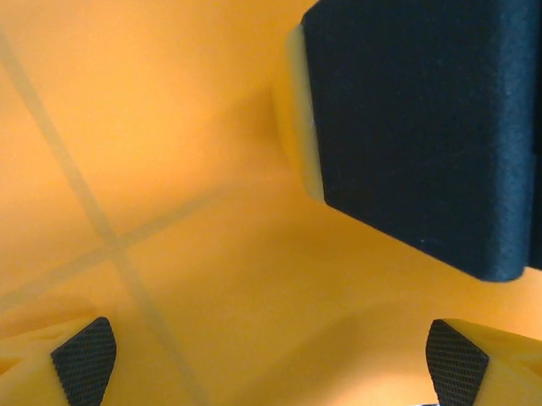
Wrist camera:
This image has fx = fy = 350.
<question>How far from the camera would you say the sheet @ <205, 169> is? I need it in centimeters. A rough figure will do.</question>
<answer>11</answer>
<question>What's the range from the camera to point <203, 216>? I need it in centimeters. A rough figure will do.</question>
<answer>11</answer>
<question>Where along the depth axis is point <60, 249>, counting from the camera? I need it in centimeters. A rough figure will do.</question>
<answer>10</answer>
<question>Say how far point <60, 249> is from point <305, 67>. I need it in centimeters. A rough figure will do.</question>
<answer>8</answer>
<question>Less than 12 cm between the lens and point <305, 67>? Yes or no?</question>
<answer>Yes.</answer>
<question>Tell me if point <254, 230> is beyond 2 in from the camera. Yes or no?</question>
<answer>Yes.</answer>
